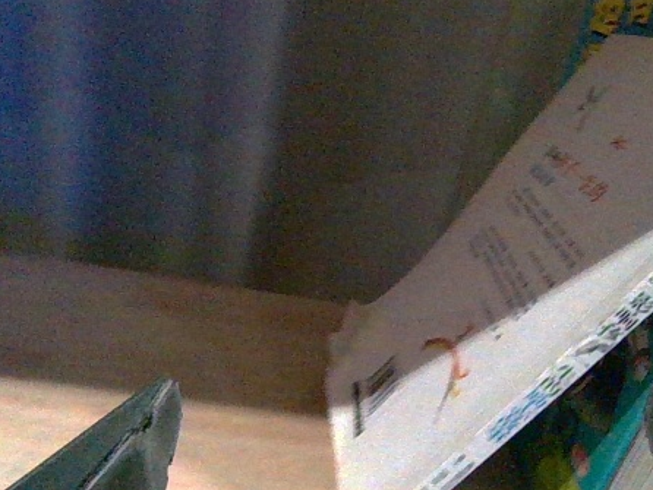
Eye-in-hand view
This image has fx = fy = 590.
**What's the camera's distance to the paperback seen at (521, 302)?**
about 20.3 centimeters

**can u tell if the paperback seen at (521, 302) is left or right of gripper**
right

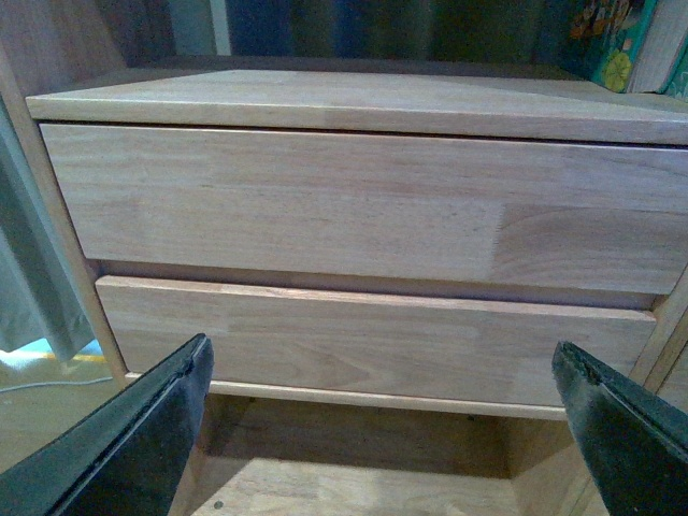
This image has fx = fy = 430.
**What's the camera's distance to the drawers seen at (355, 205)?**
about 36.3 centimeters

